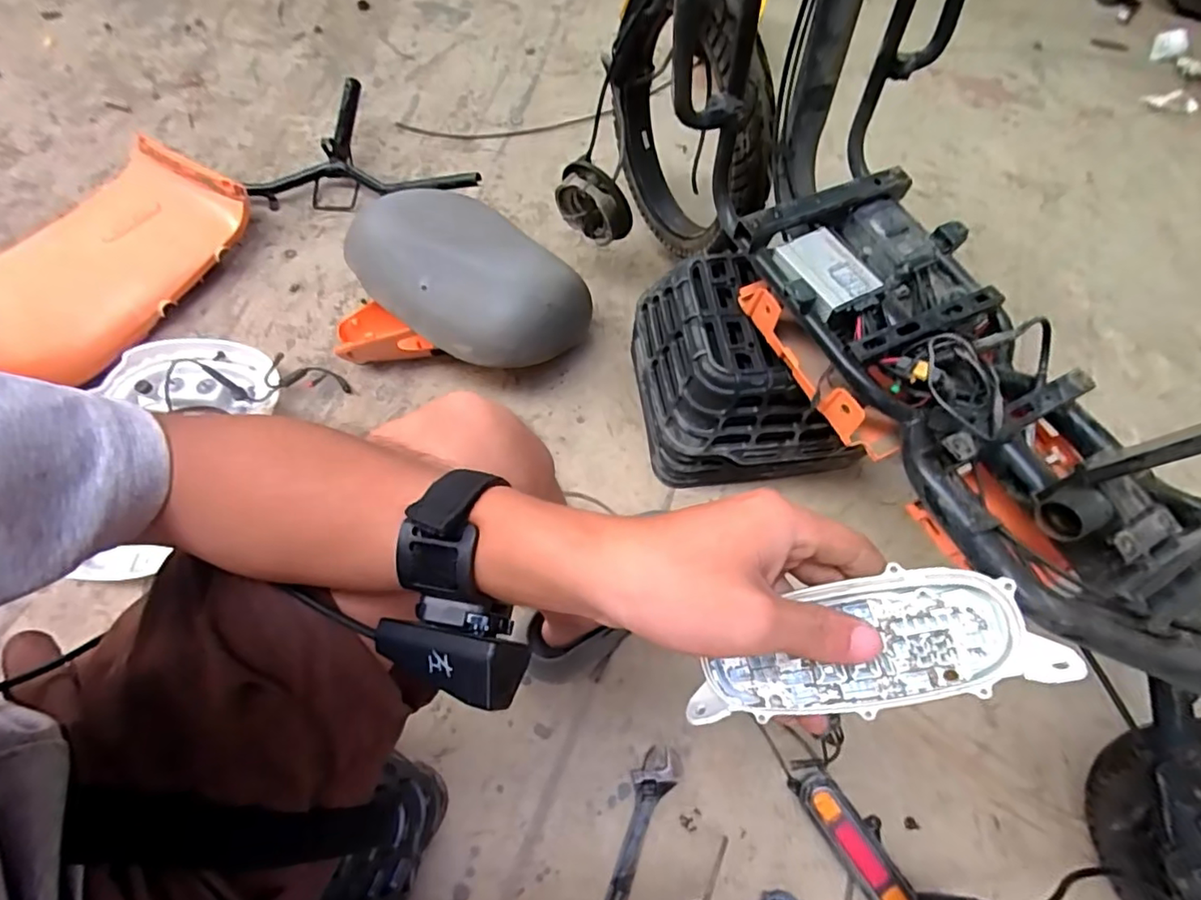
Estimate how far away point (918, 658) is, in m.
0.236
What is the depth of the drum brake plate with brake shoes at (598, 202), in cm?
82.7
